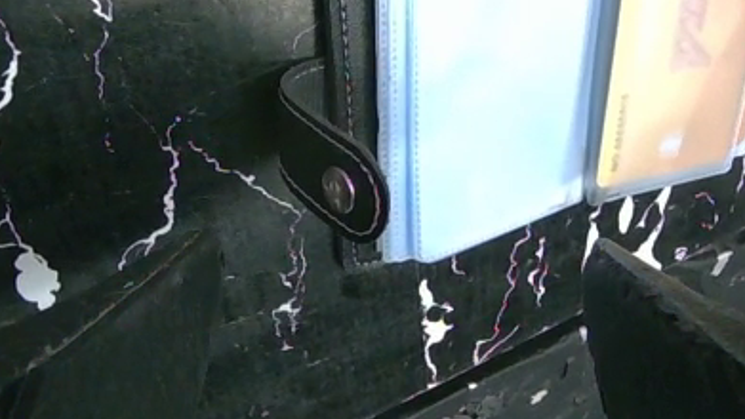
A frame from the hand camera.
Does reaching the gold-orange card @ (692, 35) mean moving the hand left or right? right
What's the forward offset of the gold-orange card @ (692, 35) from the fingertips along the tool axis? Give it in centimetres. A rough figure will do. 9 cm
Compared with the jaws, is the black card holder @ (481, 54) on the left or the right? right
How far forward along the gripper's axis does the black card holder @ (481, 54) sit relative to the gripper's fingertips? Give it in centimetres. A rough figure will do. 6 cm
